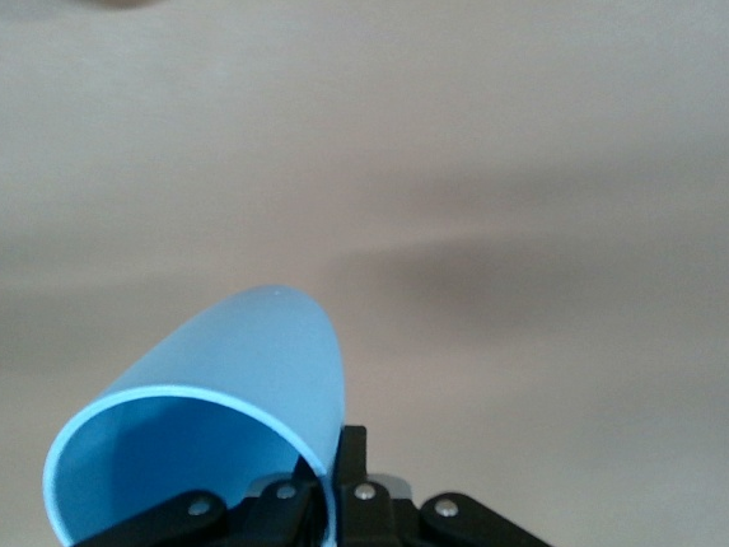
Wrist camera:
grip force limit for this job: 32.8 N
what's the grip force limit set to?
the grip force limit is 32.8 N.
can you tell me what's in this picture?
a black gripper is holding a light blue cup by its rim, tipped on its side, in front of a blurry, plain greyish-beige background.
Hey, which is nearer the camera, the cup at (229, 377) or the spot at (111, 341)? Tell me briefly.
I'd say the cup at (229, 377).
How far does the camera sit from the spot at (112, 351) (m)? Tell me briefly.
0.422 meters, roughly.
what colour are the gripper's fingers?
the gripper's fingers are black.
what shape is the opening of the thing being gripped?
its opening is round.
